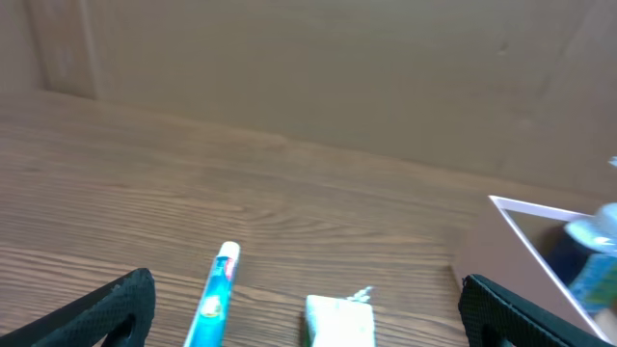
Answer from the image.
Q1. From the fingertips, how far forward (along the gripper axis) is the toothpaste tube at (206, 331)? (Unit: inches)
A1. 3.5 in

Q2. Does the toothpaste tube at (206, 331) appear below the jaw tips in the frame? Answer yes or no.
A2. Yes

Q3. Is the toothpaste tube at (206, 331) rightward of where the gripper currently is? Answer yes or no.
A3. No

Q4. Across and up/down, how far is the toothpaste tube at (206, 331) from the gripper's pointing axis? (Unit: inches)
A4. Left by 3.1 in and down by 5.5 in

